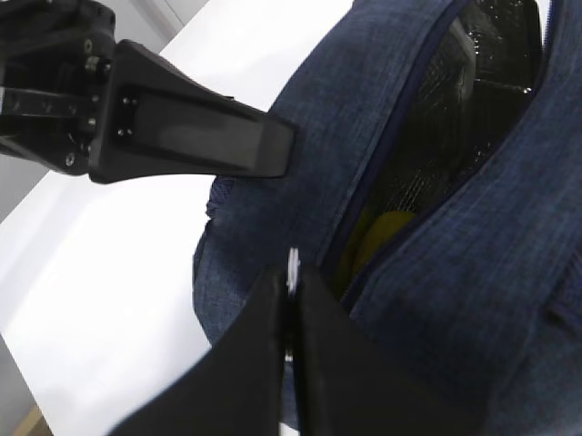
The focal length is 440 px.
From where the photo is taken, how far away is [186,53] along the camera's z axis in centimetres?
72.8

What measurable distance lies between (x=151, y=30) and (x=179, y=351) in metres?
0.673

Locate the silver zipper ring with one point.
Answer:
(293,266)

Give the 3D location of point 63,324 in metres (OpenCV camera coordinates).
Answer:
(-0.268, 0.144, 0.525)

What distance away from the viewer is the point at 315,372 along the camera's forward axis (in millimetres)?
71

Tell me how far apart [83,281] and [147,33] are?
52.7cm

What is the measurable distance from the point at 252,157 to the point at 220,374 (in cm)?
11.0

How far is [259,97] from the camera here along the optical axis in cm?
55.9

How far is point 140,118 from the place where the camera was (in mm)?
169

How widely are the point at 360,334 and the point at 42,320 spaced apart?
57.7cm

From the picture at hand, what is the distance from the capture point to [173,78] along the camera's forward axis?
6.54 inches

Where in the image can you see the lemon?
[382,232]

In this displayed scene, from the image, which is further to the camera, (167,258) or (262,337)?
(167,258)

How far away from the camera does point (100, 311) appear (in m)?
0.506

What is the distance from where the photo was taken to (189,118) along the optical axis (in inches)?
6.70

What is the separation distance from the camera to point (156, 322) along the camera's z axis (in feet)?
1.491

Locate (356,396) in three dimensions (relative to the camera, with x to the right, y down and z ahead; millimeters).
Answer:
(9, 28, 64)

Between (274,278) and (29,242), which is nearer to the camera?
(274,278)

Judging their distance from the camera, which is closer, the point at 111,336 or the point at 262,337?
the point at 262,337
